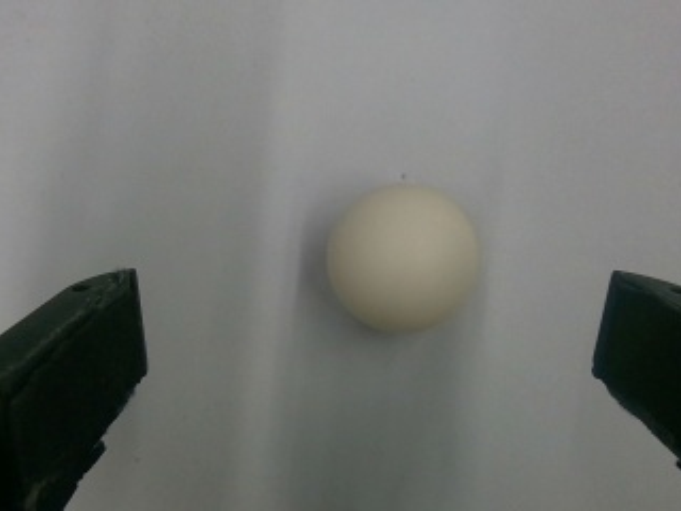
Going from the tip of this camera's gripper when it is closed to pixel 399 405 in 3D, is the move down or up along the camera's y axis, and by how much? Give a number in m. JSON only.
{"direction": "down", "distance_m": 0.041}

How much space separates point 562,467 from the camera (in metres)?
0.14

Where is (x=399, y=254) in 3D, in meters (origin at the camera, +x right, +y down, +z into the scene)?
(0.014, 0.000, 0.111)

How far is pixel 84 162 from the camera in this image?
0.16 metres

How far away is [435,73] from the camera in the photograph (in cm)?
15.1

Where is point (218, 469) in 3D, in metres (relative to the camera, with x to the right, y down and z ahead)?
(-0.041, 0.071, 0.152)

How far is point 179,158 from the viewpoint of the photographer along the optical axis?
156mm

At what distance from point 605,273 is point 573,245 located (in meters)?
0.01

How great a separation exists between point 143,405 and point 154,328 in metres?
0.03

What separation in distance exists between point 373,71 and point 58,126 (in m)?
0.11

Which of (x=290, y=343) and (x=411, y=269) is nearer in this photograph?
(x=411, y=269)

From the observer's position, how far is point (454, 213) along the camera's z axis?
0.390ft

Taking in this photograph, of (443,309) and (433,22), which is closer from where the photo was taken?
(443,309)

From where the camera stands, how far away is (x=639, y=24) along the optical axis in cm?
14.7

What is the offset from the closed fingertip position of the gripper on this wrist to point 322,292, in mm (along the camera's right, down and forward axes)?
(-12, 5, 38)

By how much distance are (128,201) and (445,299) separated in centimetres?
11.1

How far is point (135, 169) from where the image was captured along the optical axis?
0.16 metres

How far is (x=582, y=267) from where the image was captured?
5.74 inches

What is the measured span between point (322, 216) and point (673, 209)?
10.9 centimetres

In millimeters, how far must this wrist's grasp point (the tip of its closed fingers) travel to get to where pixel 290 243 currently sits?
47

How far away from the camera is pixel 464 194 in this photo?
149 mm

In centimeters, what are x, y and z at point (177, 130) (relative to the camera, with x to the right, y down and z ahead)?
(-5.6, -4.3, 15.7)

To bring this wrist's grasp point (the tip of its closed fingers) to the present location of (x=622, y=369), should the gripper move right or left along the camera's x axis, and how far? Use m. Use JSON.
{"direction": "right", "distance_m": 0.037}

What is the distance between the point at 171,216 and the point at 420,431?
10.9 cm
